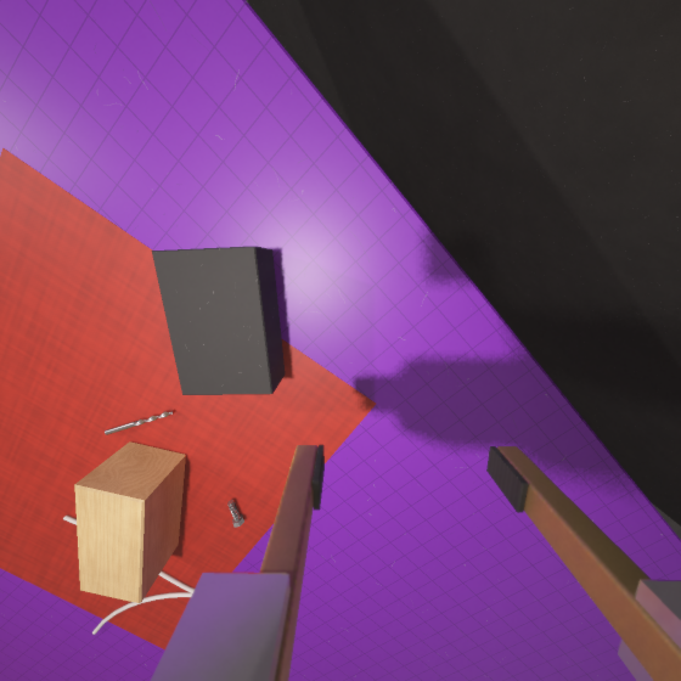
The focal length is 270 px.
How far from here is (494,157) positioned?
0.360m

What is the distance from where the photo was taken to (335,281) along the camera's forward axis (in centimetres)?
19.4

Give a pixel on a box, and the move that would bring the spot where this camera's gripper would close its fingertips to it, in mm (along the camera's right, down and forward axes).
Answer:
(223,319), offset (-102, -65, 51)

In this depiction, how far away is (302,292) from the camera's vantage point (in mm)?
197

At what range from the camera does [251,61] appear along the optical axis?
0.531 feet

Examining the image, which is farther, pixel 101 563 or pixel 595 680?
pixel 595 680

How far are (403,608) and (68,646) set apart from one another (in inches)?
16.11

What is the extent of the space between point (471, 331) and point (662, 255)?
0.249 meters

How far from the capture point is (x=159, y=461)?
0.743ft

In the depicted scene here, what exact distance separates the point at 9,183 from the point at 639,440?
3.719 feet

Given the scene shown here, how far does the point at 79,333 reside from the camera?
21.5 centimetres

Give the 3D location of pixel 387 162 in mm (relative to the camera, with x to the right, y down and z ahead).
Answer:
(119, -452, 680)

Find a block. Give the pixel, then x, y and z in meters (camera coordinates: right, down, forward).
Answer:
(129,521), at (-0.155, 0.133, 0.197)

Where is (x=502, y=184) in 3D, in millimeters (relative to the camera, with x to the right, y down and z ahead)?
(233, -224, 385)

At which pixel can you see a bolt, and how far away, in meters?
[235, 513], 0.247 meters

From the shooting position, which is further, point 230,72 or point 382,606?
point 382,606

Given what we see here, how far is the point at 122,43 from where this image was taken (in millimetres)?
163

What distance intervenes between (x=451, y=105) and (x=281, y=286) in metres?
0.366

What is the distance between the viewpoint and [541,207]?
0.355 meters

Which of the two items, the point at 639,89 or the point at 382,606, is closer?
the point at 639,89
